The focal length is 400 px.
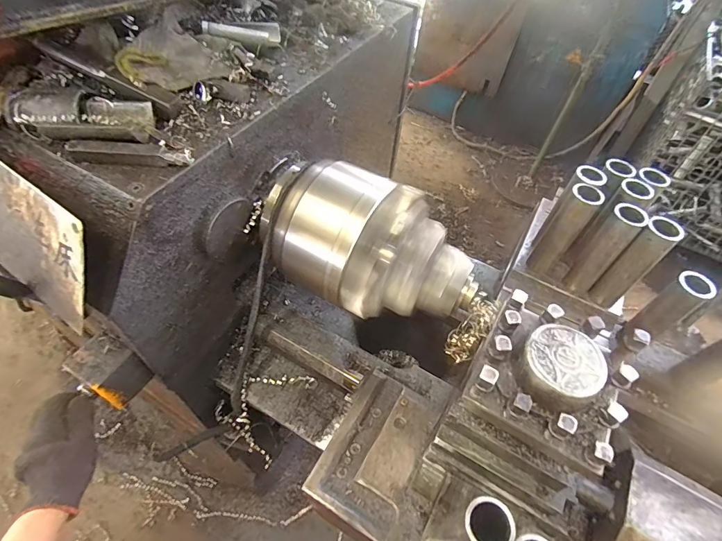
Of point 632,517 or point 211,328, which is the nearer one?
point 632,517

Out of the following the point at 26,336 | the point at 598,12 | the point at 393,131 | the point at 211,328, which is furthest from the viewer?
the point at 598,12

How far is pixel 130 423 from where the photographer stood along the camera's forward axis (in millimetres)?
1331

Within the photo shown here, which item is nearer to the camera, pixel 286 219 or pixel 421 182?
pixel 286 219

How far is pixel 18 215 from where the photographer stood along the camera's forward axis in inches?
17.31

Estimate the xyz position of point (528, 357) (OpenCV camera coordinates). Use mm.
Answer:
(175, 91, 420)

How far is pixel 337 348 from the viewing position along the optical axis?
0.670 meters

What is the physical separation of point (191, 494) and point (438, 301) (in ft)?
3.738

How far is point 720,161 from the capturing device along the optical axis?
1600mm

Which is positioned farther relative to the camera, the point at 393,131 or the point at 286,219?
the point at 393,131

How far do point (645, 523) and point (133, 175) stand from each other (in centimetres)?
68.4

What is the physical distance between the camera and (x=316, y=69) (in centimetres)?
61.9

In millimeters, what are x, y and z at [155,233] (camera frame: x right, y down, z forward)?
(-238, -43, 466)

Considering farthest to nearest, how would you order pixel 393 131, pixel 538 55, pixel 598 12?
pixel 538 55
pixel 598 12
pixel 393 131

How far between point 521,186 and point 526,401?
6.469 feet

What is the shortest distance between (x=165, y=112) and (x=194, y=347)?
35.2 centimetres

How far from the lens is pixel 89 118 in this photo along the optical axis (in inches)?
18.44

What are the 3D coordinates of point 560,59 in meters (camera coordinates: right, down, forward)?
(0.990, -1.046, 1.994)

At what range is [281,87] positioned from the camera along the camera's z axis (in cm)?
57.9

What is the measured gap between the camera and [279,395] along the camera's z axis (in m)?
0.695

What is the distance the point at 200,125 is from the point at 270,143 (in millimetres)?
104

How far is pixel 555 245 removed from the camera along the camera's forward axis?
25.27 inches

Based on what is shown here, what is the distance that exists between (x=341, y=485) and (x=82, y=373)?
373 mm
